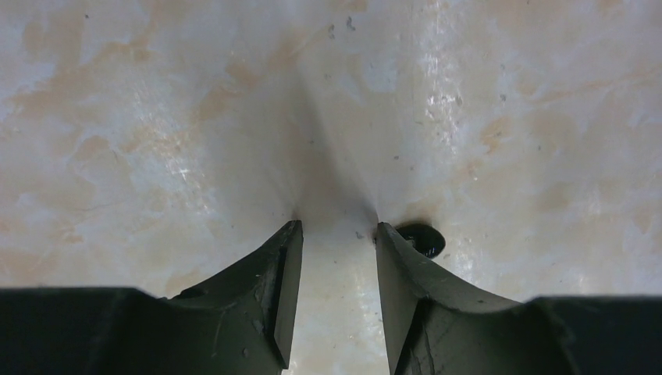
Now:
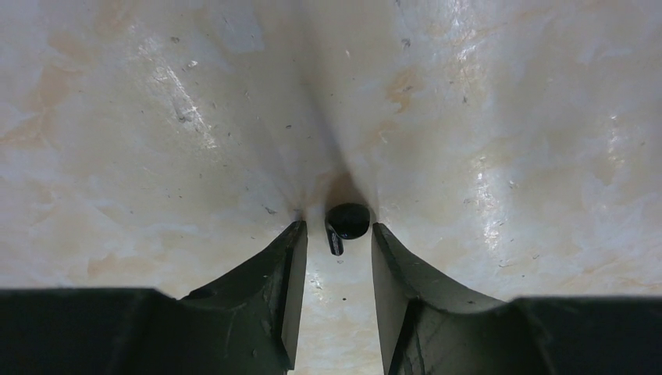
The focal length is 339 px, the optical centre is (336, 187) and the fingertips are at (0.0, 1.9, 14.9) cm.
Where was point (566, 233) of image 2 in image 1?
[607, 276]
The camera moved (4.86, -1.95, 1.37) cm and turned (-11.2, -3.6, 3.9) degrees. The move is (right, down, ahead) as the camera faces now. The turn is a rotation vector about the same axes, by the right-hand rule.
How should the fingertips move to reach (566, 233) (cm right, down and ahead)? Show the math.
Match in image 1: (607, 276)
Lens distortion: small
With the camera's turn undone = (607, 276) rotated by (11.2, 3.6, -3.9) degrees = (639, 191)
Shift in x = 639 - 566 = 73 px
Pixels from centre = 639 - 336 = 303 px
Depth = (focal length · move right - pixels from centre · move ahead) / shift = (339 · 4.86 - 303 · 1.37) / 73 = (1647.54 - 415.11) / 73 = 1232.43 / 73 = 16.9 cm
Right of the camera ≈ 11.6 cm
Down from the camera ≈ 2.3 cm
From the fingertips = (right, down, depth) - fingertips = (11.6, 2.3, 16.9) - (0.0, 1.9, 14.9) = (11.6, 0.4, 2.0) cm
Would closing now pinch that exact spot? no
